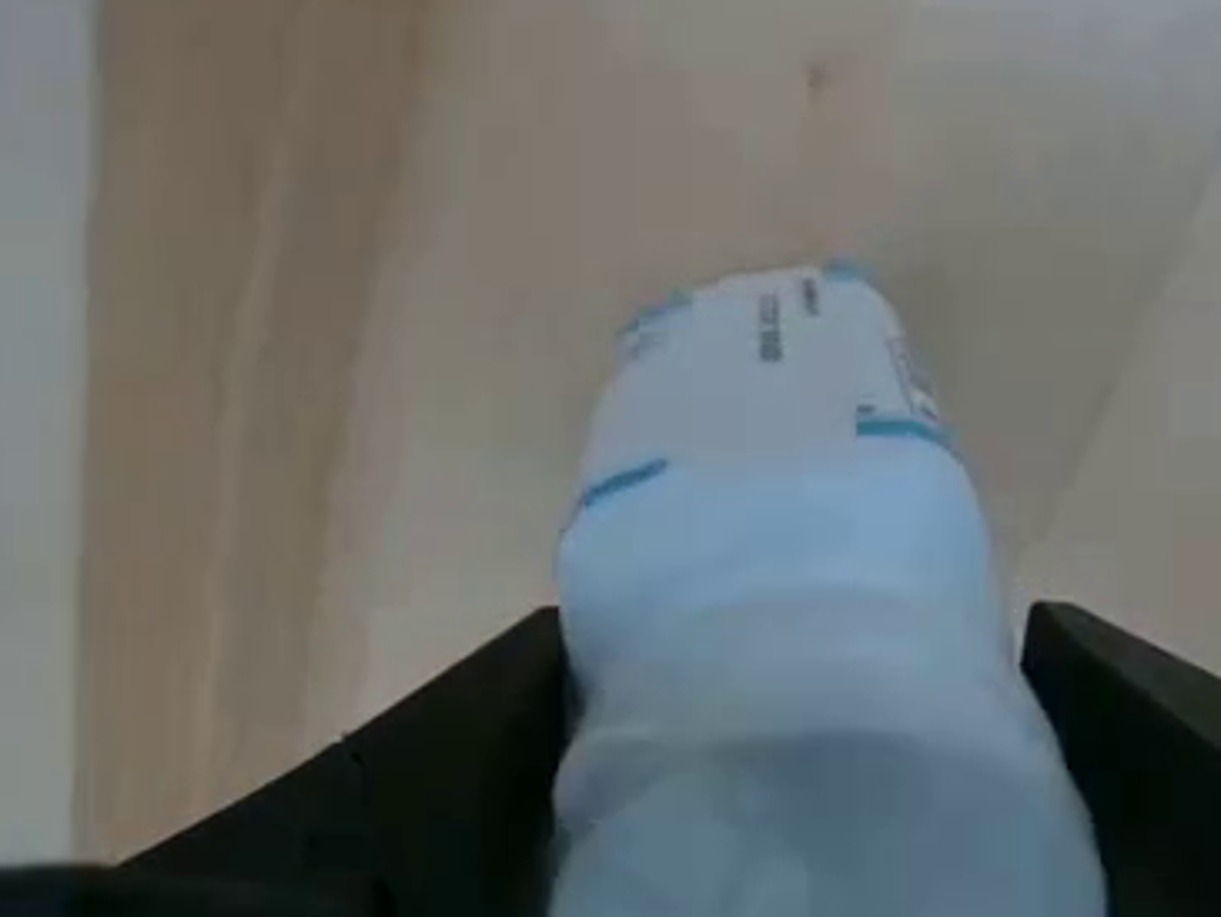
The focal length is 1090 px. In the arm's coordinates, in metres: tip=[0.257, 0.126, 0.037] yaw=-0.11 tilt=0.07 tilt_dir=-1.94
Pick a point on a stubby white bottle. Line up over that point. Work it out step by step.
Stubby white bottle: at (801, 637)
Spot straight below the gripper: (806, 654)
Error right in the image ≈ -0.003 m
Error up in the image ≈ 0.021 m
Image right, in the arm's axes = (cos(yaw), sin(yaw)) = (cos(-0.11), sin(-0.11)) = (0.994, -0.110)
Image up, in the arm's axes = (-sin(yaw), cos(yaw)) = (0.110, 0.994)
Move = error right × image right + error up × image up = -0.003 × (0.994, -0.110) + 0.021 × (0.110, 0.994) = (-0.001, 0.021) m
New position = tip + move = (0.257, 0.126) + (-0.001, 0.021) = (0.256, 0.147) m
Length of the move = √((-0.001)² + 0.021²) = 0.021 m
Lined up before moving (within 0.02 m)? 0.021 ≥ 0.02, so no
